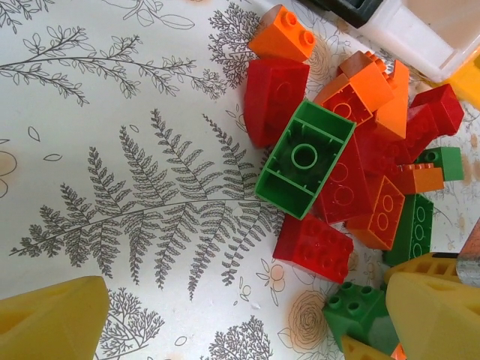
Q: Towing the red lego near (309, 244) and the green face brick near (445, 157) away from the lens together, is the red lego near (309, 244) the trailing one?
A: yes
Q: If you crop this photo from the top edge downward, is the red lego near (309, 244) the last of the two to be cut away, compared with the orange brick near (282, 37)?
A: yes
Q: To push the green face brick near (445, 157) off the farther of the photo's left and right edges, which side of it do I poke, left or right?
A: right
Q: Answer false or true: the red lego near (309, 244) is to the right of the green face brick near (445, 157).
A: false
Q: If you slide a sheet of paper up over the printed photo from its bottom edge, which of the orange brick near (282, 37) or the red lego near (309, 244) gets hidden first?
A: the red lego
Q: If the lens is focused on the green face brick near (445, 157), should I tell the photographer to turn the focus nearer or farther to sharpen the red lego near (309, 244)?
A: nearer
